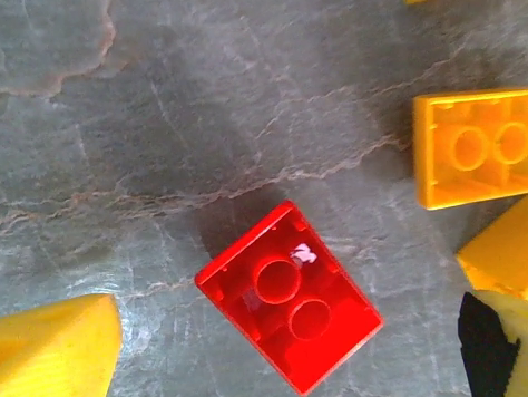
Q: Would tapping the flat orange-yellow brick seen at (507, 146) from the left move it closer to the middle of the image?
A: No
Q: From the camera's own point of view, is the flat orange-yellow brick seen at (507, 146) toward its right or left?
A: Right
